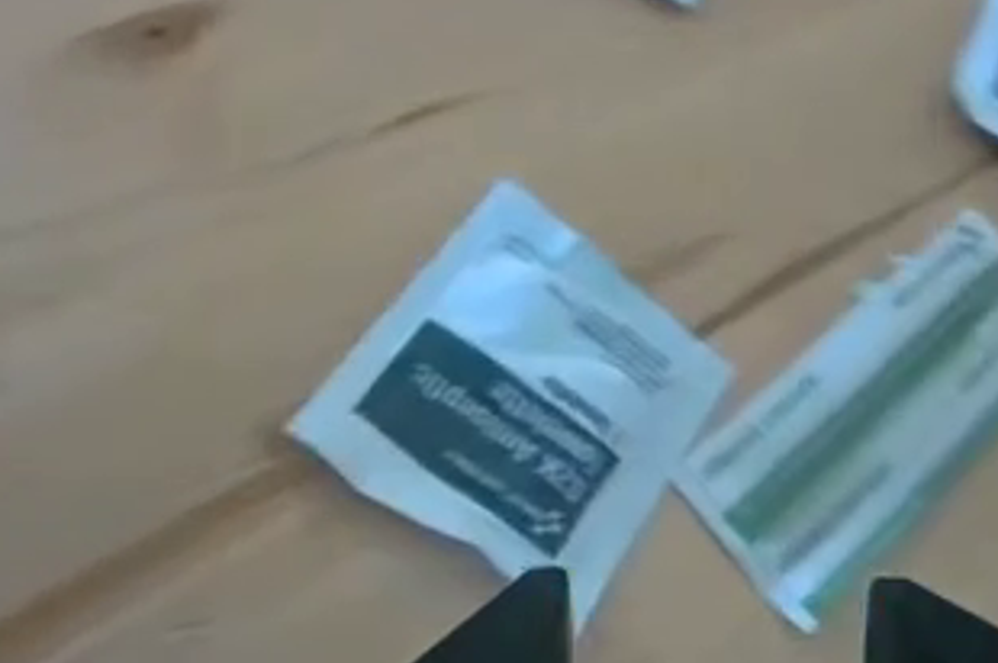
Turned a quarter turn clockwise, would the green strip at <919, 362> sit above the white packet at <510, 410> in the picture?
no
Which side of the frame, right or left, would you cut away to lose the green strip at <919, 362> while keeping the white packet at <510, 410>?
right
